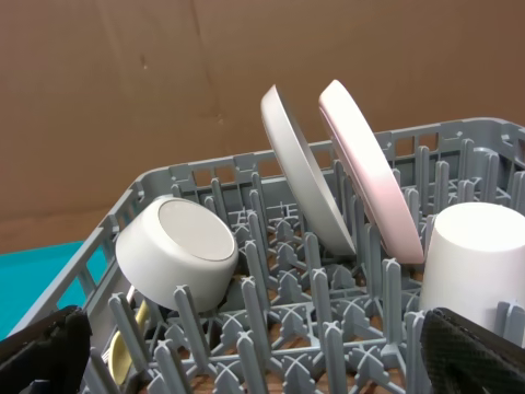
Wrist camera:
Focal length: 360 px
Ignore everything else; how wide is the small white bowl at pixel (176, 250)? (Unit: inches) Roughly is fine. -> 4 in
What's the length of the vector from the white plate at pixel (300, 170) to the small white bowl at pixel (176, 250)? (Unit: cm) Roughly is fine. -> 12 cm
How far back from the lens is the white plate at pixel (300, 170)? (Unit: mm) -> 275 mm
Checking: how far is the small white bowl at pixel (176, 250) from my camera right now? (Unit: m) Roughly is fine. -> 0.30 m
